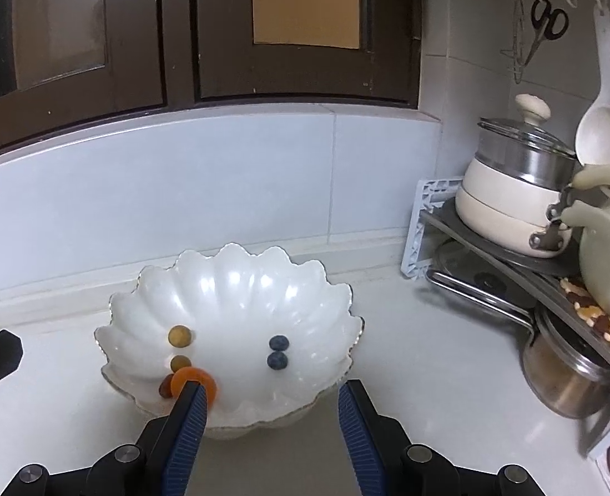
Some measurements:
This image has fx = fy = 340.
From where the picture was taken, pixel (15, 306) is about 0.380 metres away.
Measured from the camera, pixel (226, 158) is 0.421 metres away.
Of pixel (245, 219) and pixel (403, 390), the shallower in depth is pixel (403, 390).
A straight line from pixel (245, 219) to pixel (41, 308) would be 0.342 metres long.
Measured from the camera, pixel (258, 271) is 0.459 metres away.
